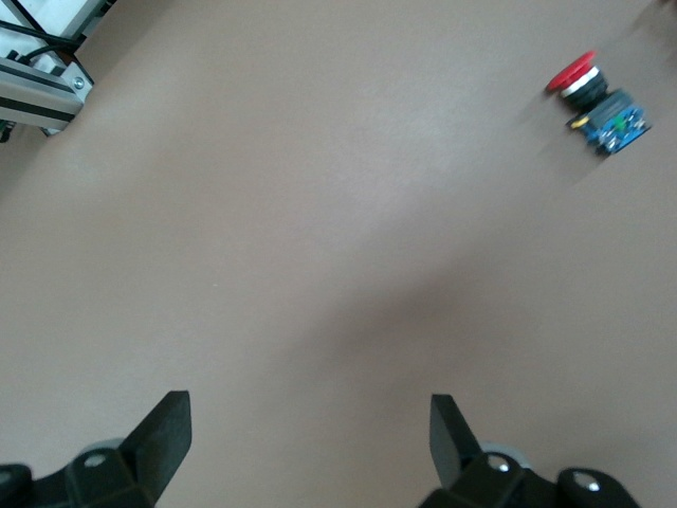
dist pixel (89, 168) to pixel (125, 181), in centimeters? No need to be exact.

4 centimetres

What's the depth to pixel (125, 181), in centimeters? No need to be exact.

43 centimetres

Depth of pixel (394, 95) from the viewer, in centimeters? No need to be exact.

37 centimetres

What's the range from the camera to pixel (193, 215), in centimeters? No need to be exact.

42 centimetres

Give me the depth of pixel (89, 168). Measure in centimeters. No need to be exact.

44 centimetres

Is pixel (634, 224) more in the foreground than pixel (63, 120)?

yes

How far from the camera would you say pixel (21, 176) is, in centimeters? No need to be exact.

45 centimetres

